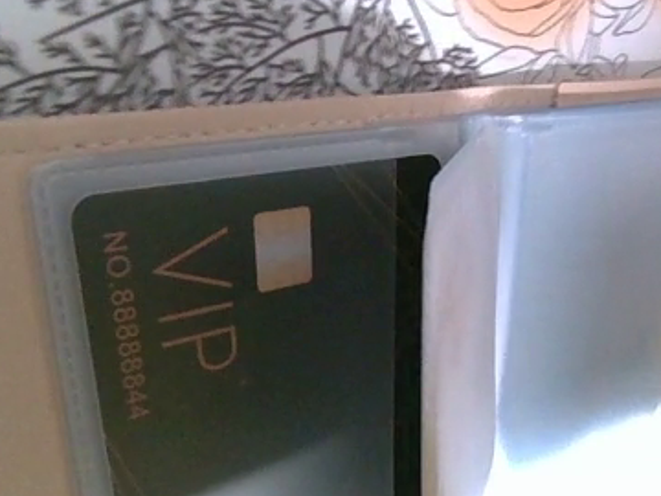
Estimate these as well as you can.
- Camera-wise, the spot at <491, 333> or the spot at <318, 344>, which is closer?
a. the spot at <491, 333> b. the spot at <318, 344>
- b. the spot at <318, 344>
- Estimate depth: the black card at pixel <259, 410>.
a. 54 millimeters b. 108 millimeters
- b. 108 millimeters
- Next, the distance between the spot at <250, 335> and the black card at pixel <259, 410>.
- 12 millimeters
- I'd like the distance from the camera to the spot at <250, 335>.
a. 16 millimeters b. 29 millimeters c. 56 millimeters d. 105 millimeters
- d. 105 millimeters
